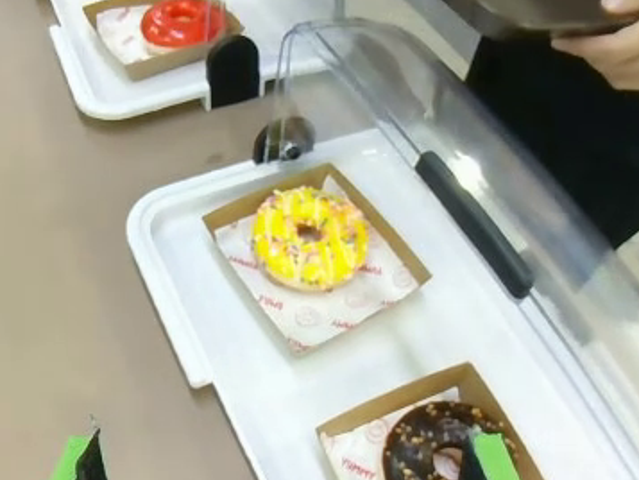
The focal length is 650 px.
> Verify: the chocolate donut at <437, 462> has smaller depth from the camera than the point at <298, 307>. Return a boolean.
true
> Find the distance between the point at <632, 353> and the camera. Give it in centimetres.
42.2 cm from the camera.
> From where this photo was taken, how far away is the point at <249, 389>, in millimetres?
Roughly 454 mm from the viewpoint.
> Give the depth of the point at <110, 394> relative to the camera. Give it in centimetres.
Looks like 44.3 cm.
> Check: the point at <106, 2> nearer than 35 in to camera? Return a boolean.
true
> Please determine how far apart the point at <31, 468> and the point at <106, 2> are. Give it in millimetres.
roughly 519 mm
